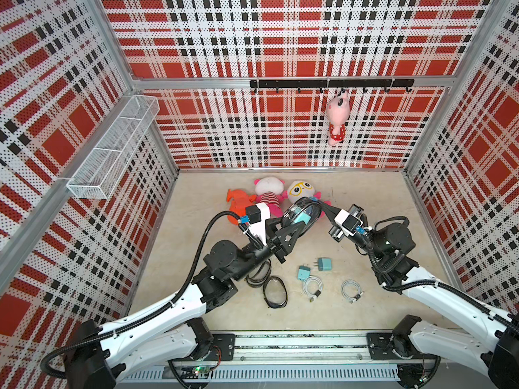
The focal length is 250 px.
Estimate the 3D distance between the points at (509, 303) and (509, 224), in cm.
23.4
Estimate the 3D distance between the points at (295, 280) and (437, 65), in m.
0.922
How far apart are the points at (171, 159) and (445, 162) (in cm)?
122.3
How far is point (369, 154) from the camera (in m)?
1.231
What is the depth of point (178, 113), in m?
1.034
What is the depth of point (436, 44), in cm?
83.5
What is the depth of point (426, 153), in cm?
114.1
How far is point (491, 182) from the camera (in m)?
0.792
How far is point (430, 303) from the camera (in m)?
0.517
